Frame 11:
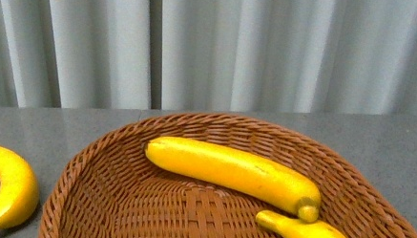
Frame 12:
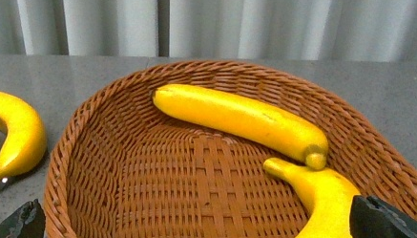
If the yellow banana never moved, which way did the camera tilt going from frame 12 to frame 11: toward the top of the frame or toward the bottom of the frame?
toward the top of the frame
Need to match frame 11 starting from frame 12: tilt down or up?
up
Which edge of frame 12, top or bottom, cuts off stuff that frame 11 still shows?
top
